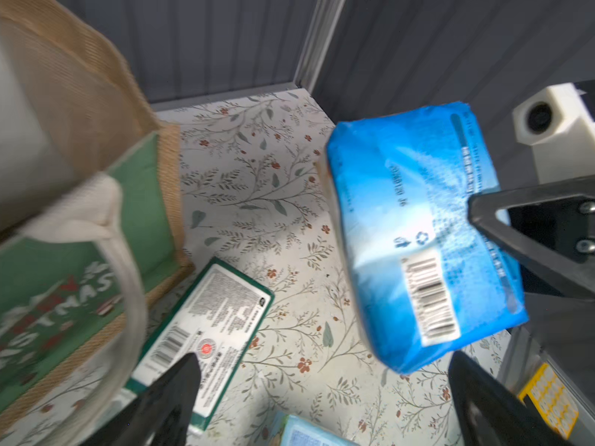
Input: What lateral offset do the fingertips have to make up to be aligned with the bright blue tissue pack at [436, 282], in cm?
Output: From here, 6cm to the right.
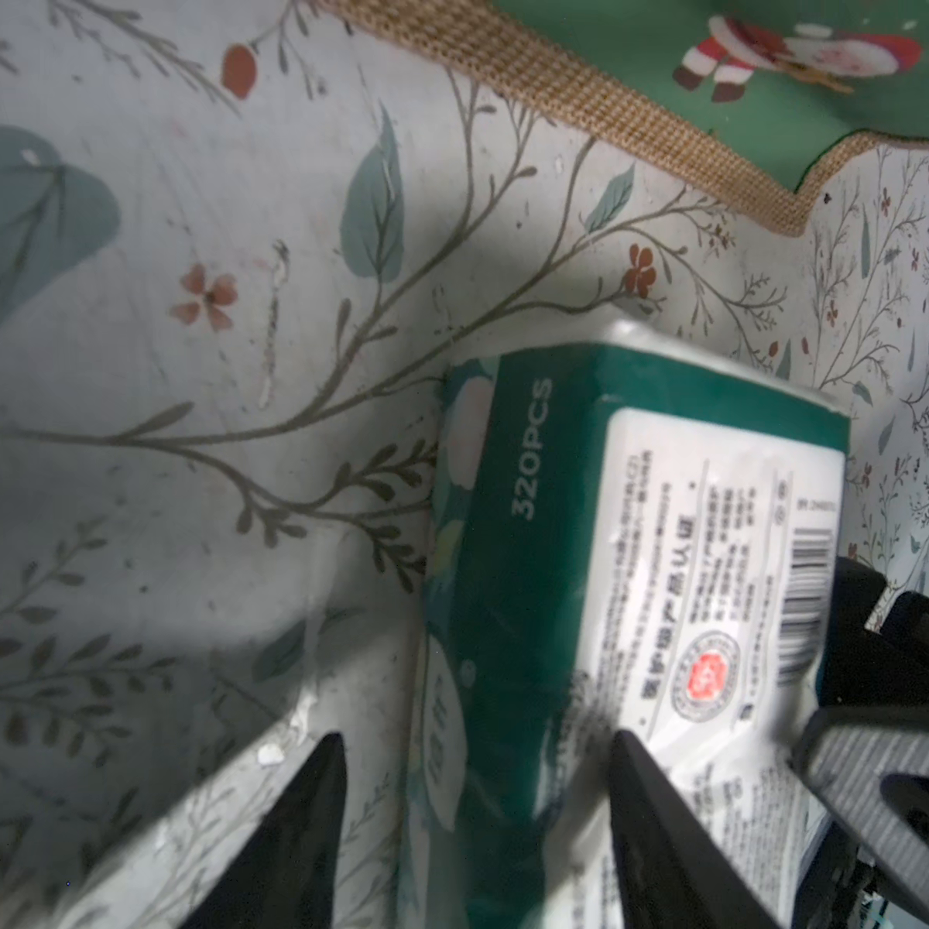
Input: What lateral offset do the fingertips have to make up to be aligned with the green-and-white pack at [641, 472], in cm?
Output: From here, 3cm to the right.
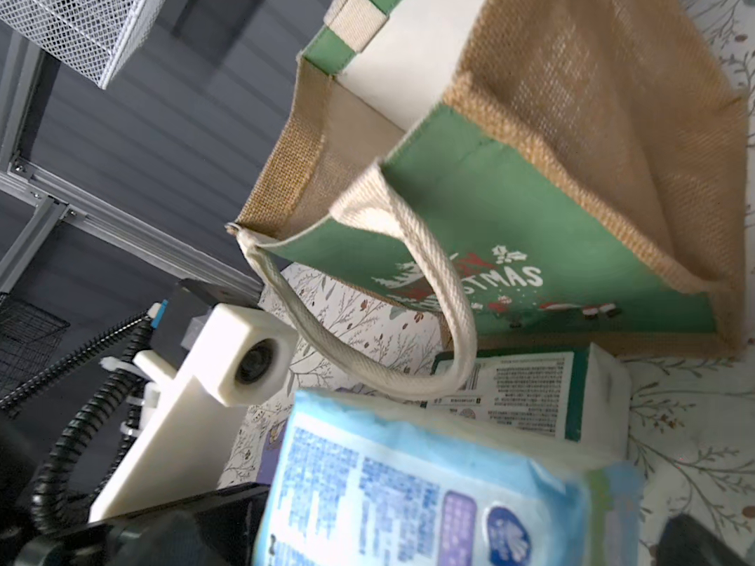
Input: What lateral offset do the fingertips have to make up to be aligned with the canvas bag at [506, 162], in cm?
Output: From here, 3cm to the right.
